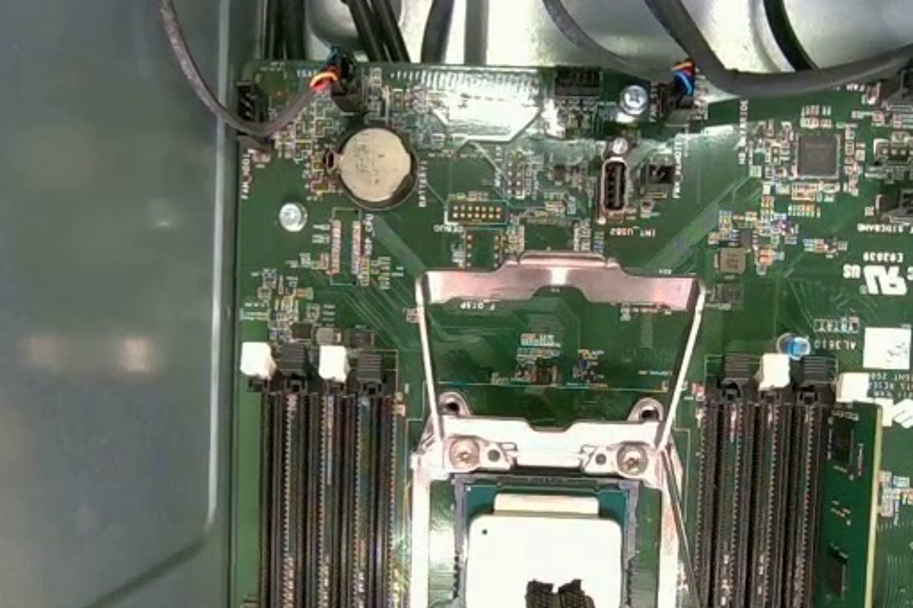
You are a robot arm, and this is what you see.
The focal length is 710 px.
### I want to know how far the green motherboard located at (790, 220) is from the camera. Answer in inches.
7.8 in

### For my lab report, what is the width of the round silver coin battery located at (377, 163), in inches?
0.9 in

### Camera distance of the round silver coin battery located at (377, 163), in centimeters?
19.4 cm

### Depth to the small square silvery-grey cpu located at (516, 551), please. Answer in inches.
7.7 in

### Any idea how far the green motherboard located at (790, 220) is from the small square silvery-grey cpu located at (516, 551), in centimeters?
12.1 cm

